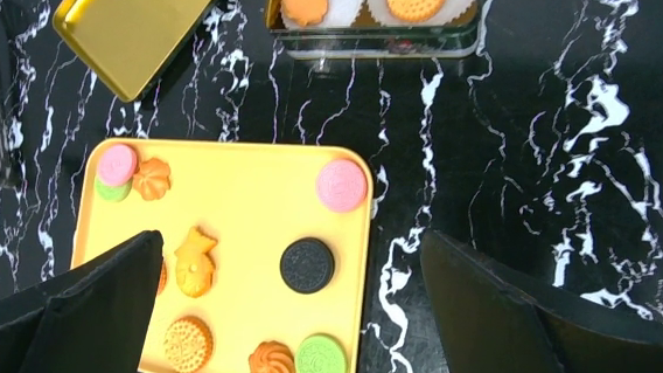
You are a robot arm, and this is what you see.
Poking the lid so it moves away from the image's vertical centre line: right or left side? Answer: Right
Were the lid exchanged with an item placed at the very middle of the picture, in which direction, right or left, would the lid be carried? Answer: Right
